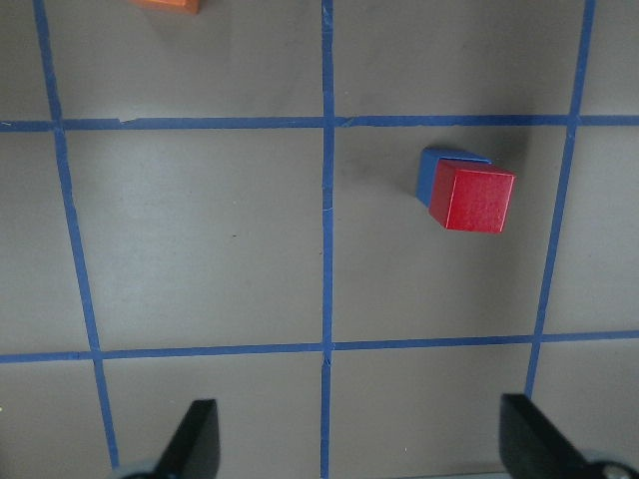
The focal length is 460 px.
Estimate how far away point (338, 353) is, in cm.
51.2
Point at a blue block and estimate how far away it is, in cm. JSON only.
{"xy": [431, 155], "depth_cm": 42.1}
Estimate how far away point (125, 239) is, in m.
0.453
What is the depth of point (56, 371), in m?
0.494
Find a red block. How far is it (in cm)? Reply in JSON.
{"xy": [471, 192], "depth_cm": 35.3}
